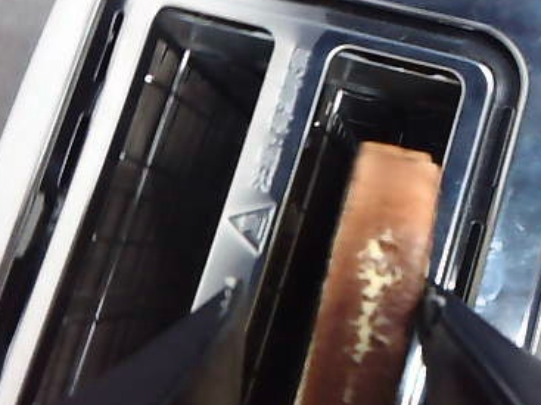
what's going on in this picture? a close-up from above shows a toaster with two slots, with a brown slice of bread in the right one and the left one empty, and dark blurry gripper fingers at the bottom.
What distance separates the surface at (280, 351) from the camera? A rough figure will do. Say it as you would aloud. One hundred ninety-four millimetres
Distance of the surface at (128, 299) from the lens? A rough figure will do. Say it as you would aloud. Two hundred thirty-five millimetres
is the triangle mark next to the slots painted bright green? no, the triangle mark is a silvery grey like the metal around it.
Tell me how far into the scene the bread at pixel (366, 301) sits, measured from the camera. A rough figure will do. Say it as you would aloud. One hundred twenty-three millimetres
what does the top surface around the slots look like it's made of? it looks like shiny metal.
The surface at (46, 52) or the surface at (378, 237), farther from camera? The surface at (46, 52)
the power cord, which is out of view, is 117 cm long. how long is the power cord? 117 cm
